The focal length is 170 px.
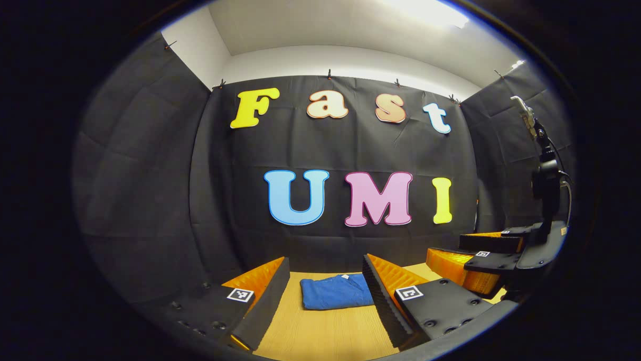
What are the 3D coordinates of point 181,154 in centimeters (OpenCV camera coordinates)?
(-75.1, -17.2, 67.6)

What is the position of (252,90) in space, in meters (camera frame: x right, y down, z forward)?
(-0.460, -0.694, 0.917)

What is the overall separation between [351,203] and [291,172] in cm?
34.6

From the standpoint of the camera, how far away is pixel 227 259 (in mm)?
736

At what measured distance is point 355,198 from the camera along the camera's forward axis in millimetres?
800

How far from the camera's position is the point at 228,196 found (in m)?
0.80

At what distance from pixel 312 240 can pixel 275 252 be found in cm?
20.8

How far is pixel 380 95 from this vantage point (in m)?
0.89

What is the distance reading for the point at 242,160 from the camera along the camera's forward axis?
2.739 feet

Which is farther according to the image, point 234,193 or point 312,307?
point 234,193

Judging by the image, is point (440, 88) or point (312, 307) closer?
point (312, 307)

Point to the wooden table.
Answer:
(324, 335)

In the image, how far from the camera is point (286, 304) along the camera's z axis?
44.6 cm

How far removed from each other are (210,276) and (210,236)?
27.4 centimetres

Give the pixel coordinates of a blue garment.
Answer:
(336, 292)

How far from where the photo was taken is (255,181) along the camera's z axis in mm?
824

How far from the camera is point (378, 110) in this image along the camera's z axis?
873mm

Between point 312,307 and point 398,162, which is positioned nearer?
point 312,307

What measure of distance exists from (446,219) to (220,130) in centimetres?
145.3
